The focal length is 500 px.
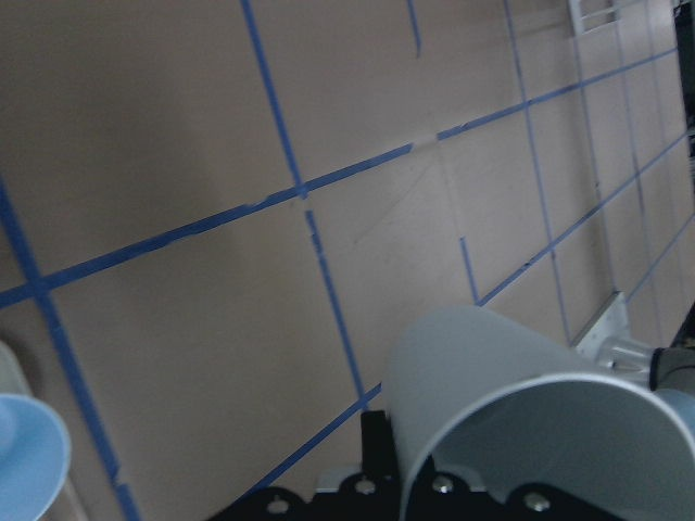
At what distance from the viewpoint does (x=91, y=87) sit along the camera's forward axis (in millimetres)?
372

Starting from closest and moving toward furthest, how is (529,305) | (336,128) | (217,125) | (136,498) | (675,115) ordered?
1. (136,498)
2. (217,125)
3. (336,128)
4. (529,305)
5. (675,115)

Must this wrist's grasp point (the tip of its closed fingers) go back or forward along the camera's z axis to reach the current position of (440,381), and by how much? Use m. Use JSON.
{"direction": "back", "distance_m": 0.027}

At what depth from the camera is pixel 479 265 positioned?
0.719 metres

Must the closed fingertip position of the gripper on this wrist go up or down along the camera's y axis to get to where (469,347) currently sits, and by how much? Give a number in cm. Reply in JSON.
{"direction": "up", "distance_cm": 3.3}

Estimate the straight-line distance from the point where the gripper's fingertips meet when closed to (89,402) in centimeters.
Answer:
29.2

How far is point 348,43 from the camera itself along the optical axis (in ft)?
1.812

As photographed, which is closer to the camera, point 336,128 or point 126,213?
point 126,213

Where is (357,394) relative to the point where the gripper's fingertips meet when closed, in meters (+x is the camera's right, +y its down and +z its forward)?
(-0.004, 0.087, 0.389)

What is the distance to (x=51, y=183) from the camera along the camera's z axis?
35.3cm

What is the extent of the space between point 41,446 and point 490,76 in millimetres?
711

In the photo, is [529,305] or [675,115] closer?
[529,305]

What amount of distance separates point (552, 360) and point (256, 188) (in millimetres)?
381

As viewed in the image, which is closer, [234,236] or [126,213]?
[126,213]

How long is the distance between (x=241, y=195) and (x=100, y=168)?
120 millimetres

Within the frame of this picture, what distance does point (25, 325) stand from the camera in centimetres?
34.0

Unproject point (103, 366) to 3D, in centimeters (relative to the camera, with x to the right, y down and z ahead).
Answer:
(-18.3, 7.7, 37.3)

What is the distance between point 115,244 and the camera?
381 millimetres

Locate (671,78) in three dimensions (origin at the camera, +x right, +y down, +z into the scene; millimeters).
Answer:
(885, -508, 1382)

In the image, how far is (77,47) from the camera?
0.366 m

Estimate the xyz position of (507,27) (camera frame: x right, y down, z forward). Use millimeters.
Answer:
(245, -367, 785)

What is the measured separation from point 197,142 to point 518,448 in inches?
14.11

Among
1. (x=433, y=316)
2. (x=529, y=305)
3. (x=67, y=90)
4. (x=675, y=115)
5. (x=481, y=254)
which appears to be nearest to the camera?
(x=433, y=316)

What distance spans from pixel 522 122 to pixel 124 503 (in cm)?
74.7

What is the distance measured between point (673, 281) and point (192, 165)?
139.1 cm

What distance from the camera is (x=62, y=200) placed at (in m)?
0.357

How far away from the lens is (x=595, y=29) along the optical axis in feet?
3.298
